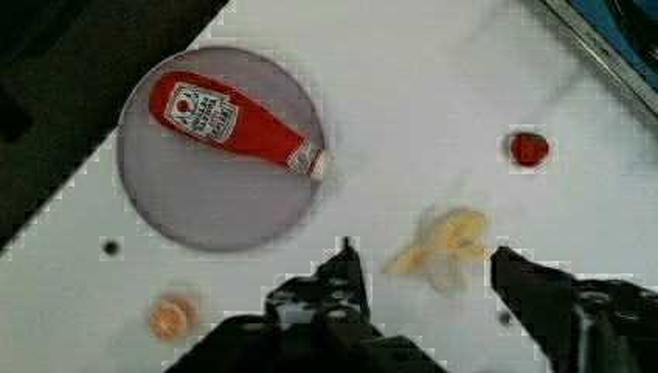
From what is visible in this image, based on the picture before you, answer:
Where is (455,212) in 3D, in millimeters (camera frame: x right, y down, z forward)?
(146, 38, 584)

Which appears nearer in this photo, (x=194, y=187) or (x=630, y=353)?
(x=630, y=353)

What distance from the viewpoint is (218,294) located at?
57.5 centimetres

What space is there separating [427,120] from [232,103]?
0.233 meters

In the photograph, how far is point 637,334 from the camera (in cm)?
10.2

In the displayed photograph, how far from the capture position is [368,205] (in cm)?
58.1

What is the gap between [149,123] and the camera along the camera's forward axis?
56.6cm

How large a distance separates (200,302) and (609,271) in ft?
1.623

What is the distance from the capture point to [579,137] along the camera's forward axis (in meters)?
0.588

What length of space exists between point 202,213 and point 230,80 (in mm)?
162

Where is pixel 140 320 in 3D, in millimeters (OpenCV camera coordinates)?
(-232, 166, 573)

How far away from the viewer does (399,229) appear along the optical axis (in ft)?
1.910

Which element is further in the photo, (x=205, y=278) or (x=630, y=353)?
(x=205, y=278)

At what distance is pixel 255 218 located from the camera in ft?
1.884

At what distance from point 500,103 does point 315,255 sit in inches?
11.45

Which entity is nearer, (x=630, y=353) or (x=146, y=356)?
(x=630, y=353)

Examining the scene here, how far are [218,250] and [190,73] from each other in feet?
0.688

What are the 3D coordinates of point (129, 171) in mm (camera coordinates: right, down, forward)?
(-242, -10, 565)

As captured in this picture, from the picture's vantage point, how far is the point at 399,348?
88 mm

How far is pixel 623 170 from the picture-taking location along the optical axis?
1.931 feet

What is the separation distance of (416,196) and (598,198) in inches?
8.73
